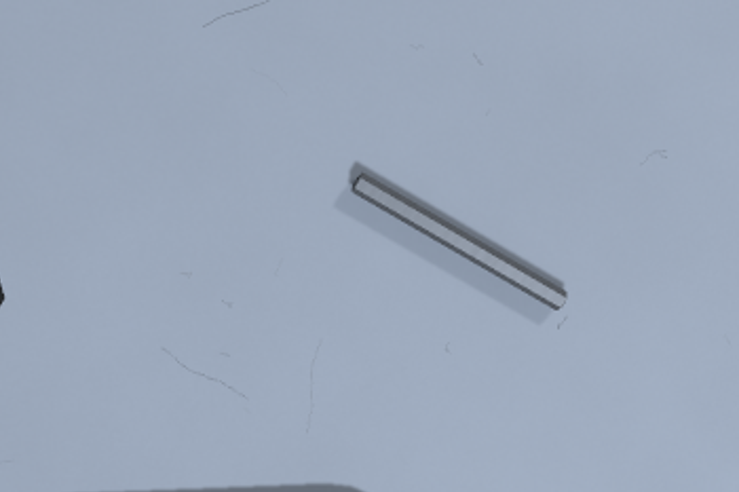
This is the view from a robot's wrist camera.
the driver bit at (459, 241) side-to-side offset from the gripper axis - Left: 0.7 cm
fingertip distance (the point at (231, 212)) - 8.9 cm
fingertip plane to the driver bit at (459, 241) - 6.7 cm
